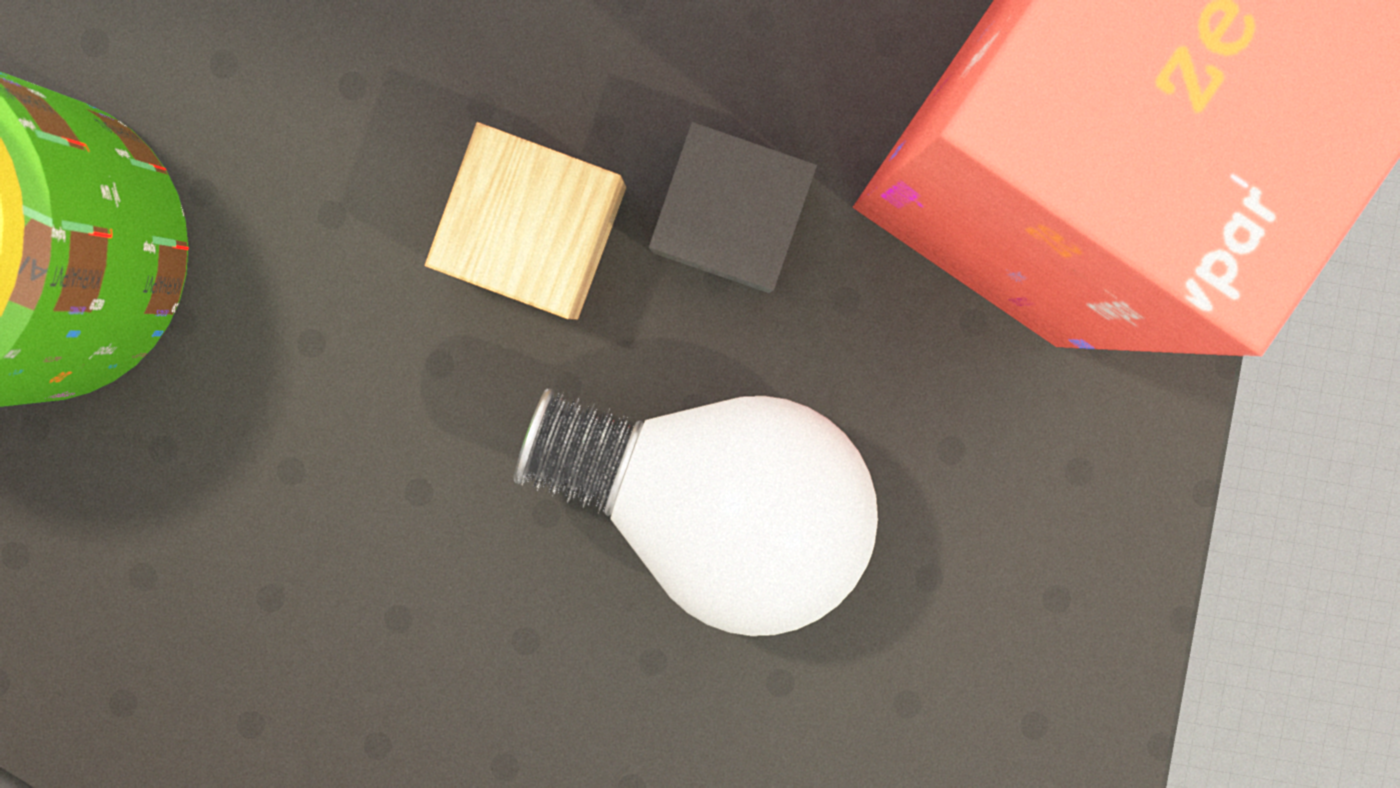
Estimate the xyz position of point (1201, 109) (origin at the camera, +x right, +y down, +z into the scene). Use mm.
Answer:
(83, -47, 299)

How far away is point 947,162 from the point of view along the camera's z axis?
1.049 ft

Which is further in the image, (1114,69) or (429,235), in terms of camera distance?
(429,235)

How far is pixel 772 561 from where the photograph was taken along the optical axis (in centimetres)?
42.1

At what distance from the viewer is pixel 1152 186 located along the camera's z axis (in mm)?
300

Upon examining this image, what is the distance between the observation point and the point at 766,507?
16.51 inches

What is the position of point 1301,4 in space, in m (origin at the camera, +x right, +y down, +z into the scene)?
(0.100, -0.065, 0.299)

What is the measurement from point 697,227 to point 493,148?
5.3 cm

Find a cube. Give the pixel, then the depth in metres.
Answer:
(732, 208), 0.443 metres

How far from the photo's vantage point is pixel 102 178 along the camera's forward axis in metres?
0.410

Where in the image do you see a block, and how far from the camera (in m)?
[526,222], 0.439 m

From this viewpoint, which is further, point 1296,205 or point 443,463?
point 443,463

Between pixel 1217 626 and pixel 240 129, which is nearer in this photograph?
pixel 240 129

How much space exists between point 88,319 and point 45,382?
2.2cm

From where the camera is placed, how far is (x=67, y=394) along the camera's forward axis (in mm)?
454

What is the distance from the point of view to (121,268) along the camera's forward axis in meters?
0.418

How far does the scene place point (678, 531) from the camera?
42.6 centimetres

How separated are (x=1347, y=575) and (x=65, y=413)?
2.853 feet

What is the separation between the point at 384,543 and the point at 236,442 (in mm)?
48
